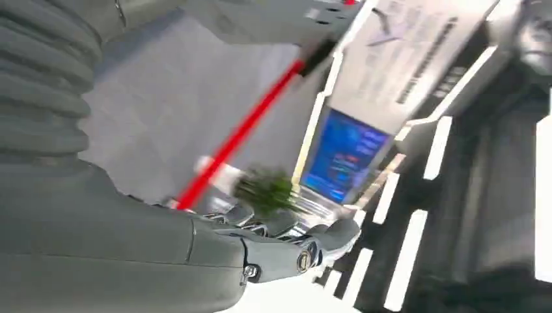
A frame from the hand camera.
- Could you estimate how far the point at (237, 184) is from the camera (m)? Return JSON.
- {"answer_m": 2.82}
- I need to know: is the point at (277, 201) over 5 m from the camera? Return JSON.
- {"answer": false}
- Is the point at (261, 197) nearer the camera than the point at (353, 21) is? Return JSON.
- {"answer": false}
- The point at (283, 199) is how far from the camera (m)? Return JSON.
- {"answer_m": 2.66}
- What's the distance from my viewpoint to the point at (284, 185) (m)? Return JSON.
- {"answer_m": 2.70}
